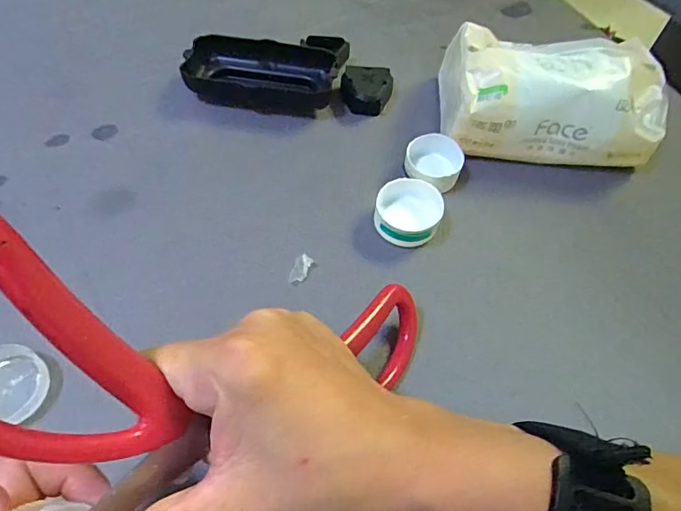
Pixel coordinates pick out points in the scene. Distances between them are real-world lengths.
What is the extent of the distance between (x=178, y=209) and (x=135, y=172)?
1.81 inches

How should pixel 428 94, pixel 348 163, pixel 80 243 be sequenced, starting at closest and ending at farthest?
pixel 80 243, pixel 348 163, pixel 428 94

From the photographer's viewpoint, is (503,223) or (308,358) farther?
(503,223)

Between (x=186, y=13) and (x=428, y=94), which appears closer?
(x=428, y=94)

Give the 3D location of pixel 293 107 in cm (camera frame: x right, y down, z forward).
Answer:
(-3.5, -11.1, 36.1)

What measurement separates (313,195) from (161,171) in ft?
0.34

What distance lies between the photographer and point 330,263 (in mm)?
297

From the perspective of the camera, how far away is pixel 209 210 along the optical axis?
31.2 centimetres

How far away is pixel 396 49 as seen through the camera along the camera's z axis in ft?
1.36

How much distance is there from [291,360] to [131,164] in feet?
0.76

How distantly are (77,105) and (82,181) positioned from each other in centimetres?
8.0

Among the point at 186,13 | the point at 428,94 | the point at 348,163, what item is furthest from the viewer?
the point at 186,13

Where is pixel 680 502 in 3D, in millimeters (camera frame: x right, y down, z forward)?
(121, 87, 170)

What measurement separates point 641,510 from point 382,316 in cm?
13.0

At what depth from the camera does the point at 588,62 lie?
1.025 feet

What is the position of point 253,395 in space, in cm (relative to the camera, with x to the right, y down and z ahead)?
(-2.7, 4.4, 15.0)

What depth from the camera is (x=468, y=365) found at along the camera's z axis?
26.9cm

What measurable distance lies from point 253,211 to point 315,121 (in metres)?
0.09

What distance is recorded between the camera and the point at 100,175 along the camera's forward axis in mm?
326

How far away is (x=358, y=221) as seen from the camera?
31.2 cm

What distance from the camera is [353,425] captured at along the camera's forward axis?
0.525ft

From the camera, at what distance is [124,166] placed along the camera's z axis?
1.081ft

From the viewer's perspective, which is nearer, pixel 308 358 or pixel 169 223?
pixel 308 358
